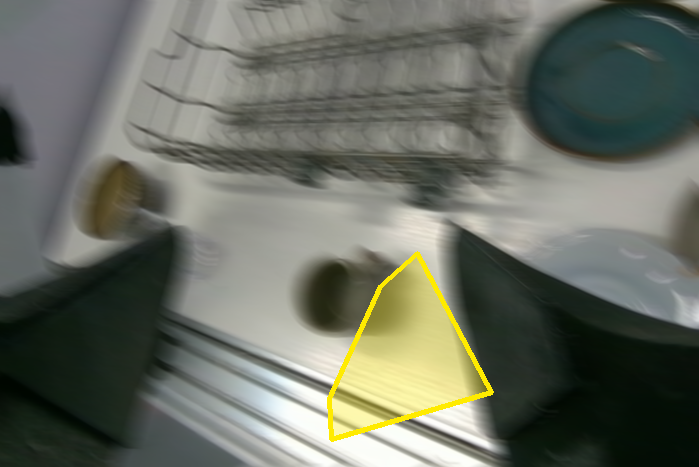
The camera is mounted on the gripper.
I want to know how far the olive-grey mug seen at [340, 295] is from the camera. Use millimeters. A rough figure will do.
445 mm
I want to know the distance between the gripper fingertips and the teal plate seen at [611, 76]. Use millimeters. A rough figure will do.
339 mm
